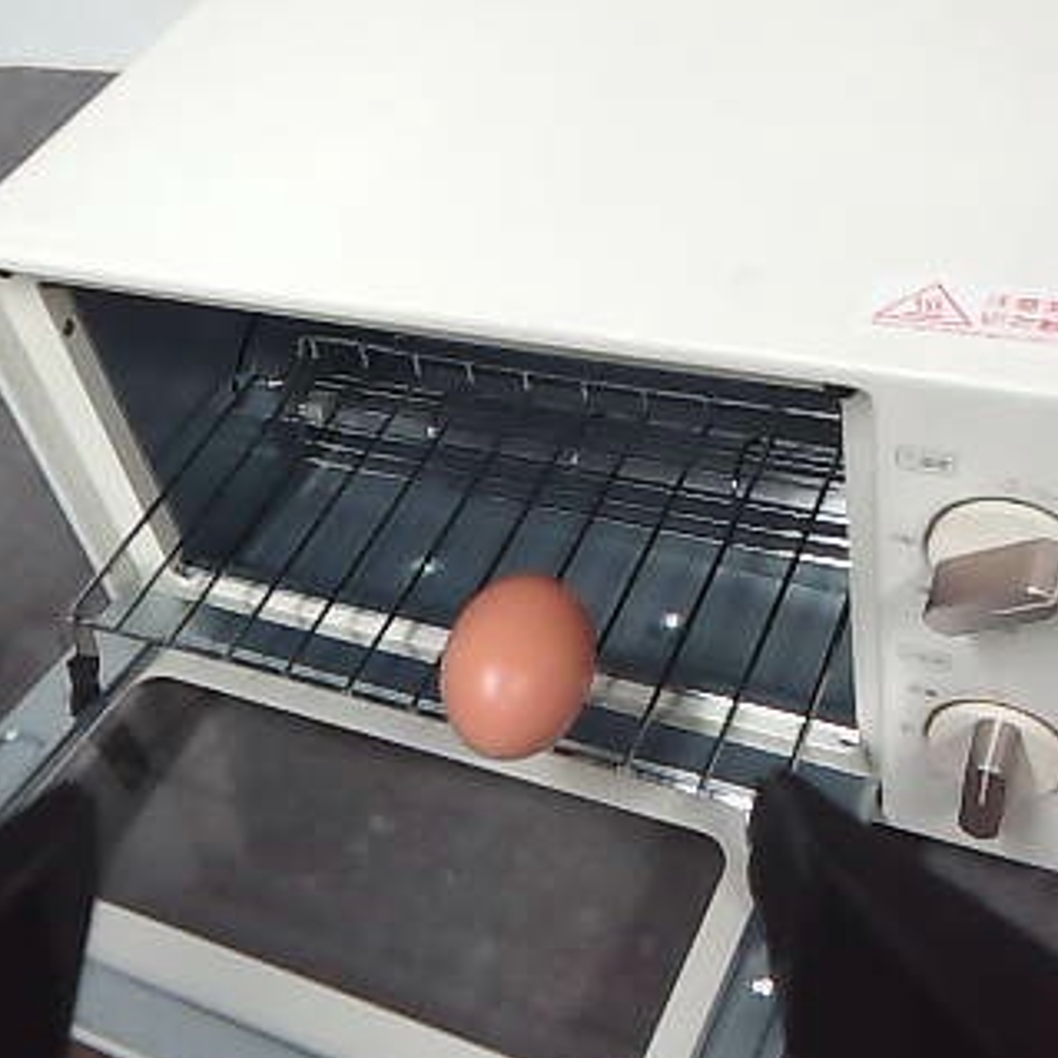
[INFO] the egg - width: 44 mm
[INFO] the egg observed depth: 436 mm
